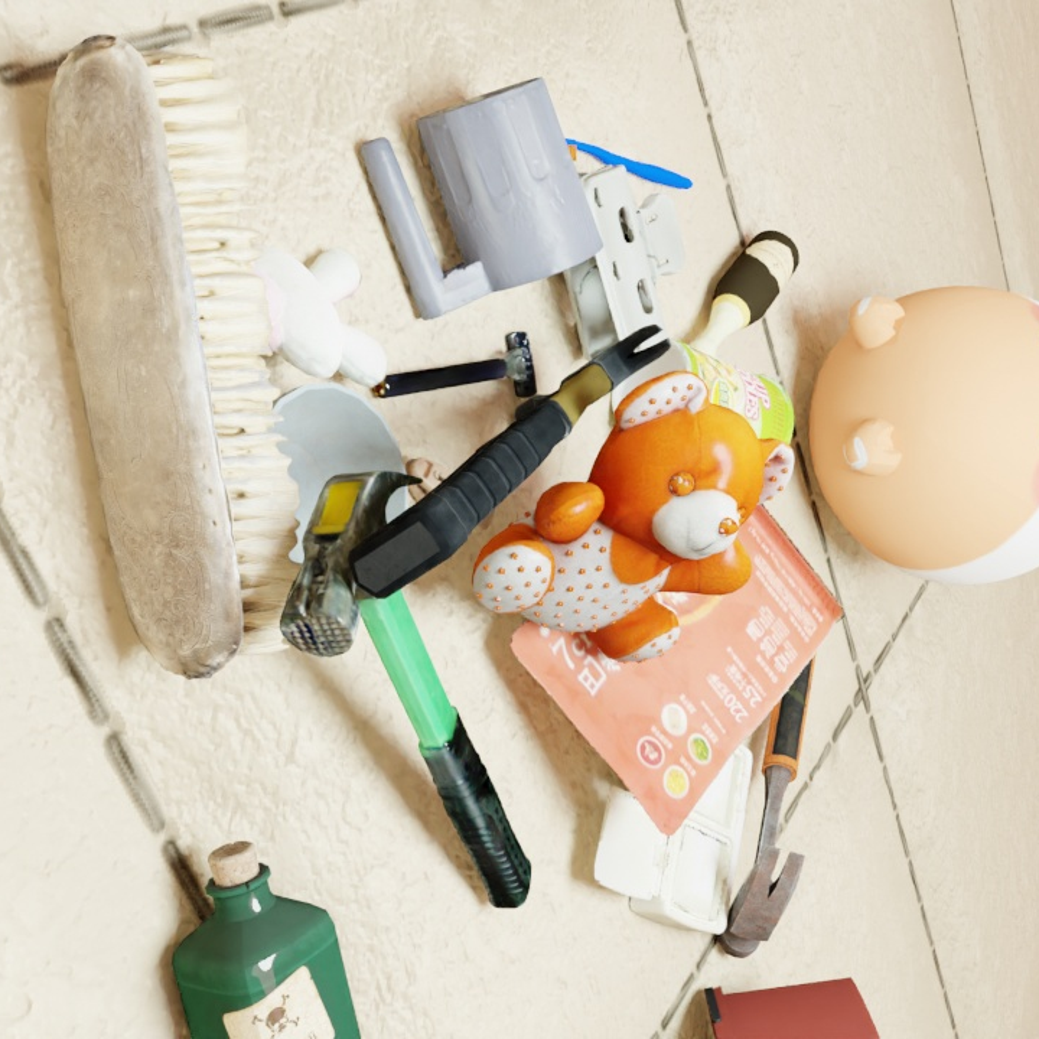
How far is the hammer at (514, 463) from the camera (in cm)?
67.7
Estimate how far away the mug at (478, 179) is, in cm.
77.1
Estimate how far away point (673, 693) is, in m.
0.827
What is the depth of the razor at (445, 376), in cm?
78.3
